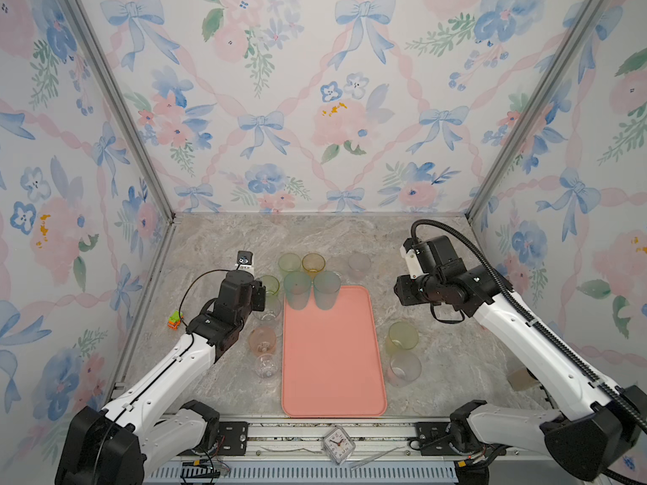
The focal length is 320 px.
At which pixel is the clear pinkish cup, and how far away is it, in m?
(404, 368), 0.845 m
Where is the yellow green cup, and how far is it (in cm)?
(398, 338), 91.0 cm
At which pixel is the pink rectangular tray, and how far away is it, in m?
(331, 368), 0.858 m
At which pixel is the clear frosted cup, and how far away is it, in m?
(342, 269), 1.068 m
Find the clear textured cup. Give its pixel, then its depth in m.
(360, 262), 1.009 m
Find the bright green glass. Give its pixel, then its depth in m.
(271, 282), 0.965 m
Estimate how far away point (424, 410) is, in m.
0.803
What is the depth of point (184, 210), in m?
1.273
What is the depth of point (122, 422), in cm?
41.7
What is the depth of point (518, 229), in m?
1.027
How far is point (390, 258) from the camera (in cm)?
111.9
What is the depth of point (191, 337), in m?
0.556
